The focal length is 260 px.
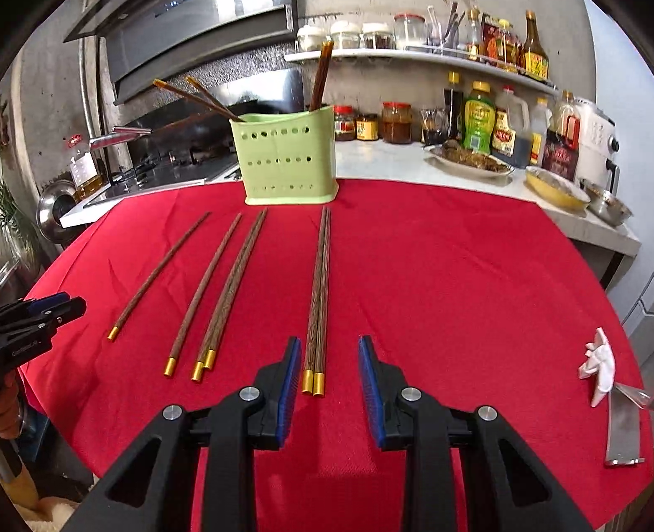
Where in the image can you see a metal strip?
[623,430]

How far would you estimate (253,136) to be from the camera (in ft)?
1.03

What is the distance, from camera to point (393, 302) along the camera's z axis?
0.21 metres

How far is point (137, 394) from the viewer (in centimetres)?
14.4

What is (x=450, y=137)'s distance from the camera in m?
0.65

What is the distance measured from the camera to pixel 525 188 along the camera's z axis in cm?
44.1

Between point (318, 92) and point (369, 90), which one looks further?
point (369, 90)

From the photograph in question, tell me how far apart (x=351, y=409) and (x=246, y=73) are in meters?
0.98

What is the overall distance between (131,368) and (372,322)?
21.2 centimetres

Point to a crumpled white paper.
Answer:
(599, 366)

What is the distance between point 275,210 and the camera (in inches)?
14.13

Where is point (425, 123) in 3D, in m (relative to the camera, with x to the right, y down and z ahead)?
(0.291, -0.431, 0.649)

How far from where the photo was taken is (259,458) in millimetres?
117

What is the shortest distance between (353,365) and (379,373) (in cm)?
8.0

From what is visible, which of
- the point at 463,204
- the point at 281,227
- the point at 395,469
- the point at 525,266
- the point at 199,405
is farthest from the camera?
the point at 463,204

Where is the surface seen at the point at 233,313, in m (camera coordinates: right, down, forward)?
(-0.080, 0.040, 0.209)

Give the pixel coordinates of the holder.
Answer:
(287,158)

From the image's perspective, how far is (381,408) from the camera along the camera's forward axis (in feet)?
0.24

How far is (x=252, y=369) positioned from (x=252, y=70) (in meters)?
0.93

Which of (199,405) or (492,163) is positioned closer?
(199,405)
